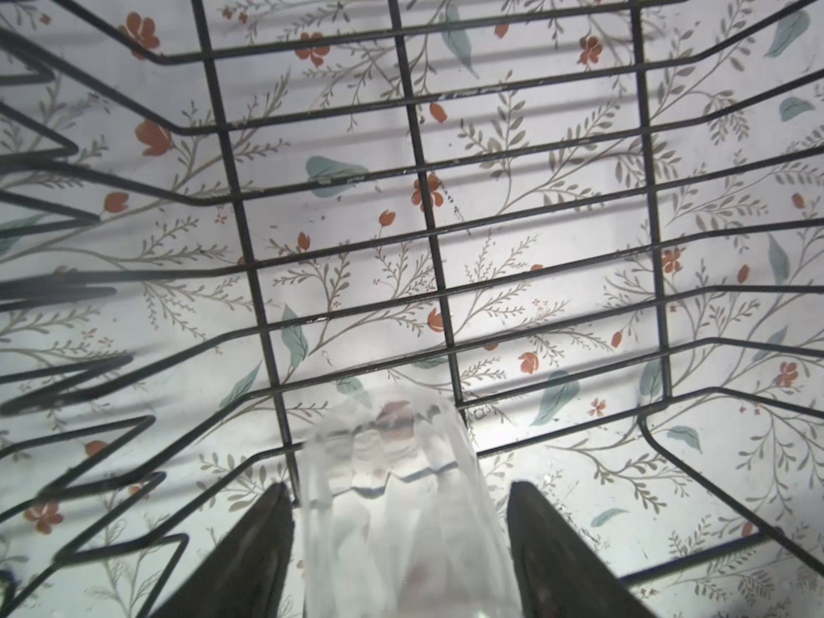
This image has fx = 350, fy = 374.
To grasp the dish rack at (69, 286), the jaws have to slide left.
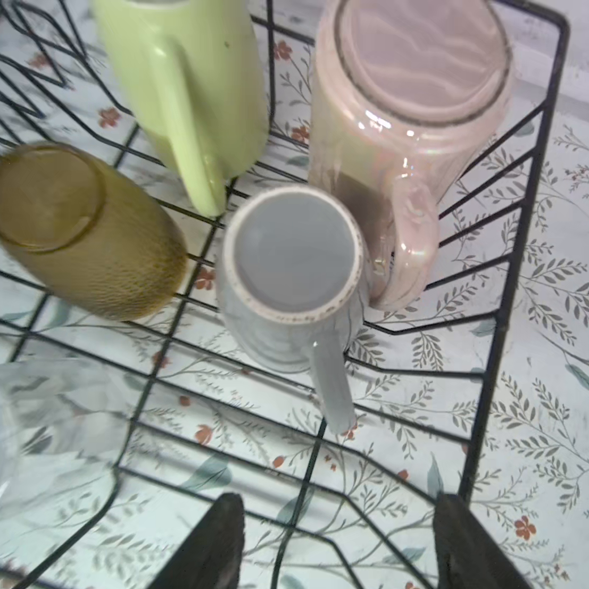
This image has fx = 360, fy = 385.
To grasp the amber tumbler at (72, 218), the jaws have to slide left.
